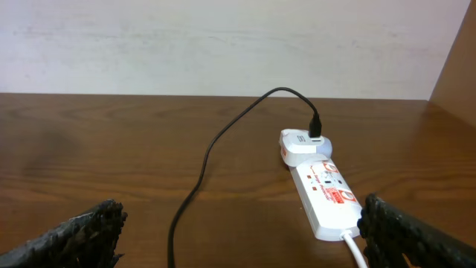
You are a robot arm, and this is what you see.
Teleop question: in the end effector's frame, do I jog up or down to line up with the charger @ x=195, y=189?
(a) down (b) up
(a) down
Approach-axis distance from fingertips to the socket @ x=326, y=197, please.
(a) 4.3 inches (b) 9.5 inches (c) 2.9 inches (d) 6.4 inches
(d) 6.4 inches
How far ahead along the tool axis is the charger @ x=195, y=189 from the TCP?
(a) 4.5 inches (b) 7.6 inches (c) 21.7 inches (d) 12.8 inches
(b) 7.6 inches
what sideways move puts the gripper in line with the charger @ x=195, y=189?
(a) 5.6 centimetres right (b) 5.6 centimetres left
(b) 5.6 centimetres left
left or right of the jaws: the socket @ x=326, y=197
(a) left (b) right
(b) right
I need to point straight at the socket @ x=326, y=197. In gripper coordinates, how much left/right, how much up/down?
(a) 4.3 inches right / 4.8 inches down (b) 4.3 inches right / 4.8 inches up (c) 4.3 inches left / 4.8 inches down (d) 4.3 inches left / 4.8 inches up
(a) 4.3 inches right / 4.8 inches down
